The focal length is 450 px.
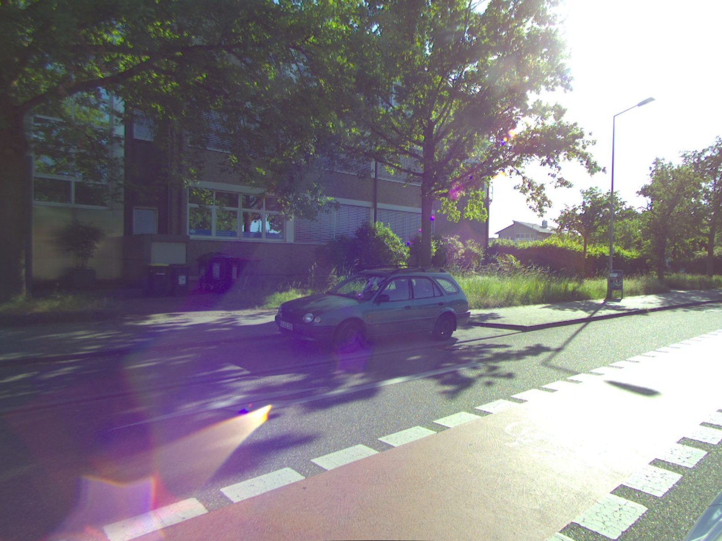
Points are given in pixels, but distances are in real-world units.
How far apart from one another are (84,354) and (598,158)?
16910 millimetres

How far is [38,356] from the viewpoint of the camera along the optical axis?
6.62 meters

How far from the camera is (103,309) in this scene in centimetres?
954

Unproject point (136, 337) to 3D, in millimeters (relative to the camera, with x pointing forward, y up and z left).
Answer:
(7987, -1129, 3912)

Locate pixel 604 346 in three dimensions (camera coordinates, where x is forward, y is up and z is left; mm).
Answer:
(8477, -1411, -4709)

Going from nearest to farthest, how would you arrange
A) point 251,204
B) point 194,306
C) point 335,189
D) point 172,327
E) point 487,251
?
point 172,327
point 194,306
point 335,189
point 251,204
point 487,251

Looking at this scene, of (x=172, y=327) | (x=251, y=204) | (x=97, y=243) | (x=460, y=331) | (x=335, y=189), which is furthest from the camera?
(x=251, y=204)

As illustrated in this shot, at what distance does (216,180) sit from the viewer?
1979 centimetres

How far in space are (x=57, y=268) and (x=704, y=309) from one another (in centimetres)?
2338

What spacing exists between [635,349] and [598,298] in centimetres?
1170

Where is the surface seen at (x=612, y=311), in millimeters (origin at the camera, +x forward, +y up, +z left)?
(13983, -1261, -8032)

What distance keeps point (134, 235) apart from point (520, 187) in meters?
15.7

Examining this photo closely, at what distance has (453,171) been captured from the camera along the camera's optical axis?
1557cm

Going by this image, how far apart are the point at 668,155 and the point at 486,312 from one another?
26.7m

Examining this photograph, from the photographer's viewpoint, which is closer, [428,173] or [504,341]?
[504,341]

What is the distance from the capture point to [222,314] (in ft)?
36.0

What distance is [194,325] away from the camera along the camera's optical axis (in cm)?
936

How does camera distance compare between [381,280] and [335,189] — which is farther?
[335,189]

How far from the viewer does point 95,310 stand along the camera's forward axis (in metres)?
9.42

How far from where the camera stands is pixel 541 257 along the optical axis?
2814 cm

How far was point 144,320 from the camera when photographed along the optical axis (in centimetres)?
967

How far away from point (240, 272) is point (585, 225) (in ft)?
56.8

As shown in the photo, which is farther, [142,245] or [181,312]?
[142,245]
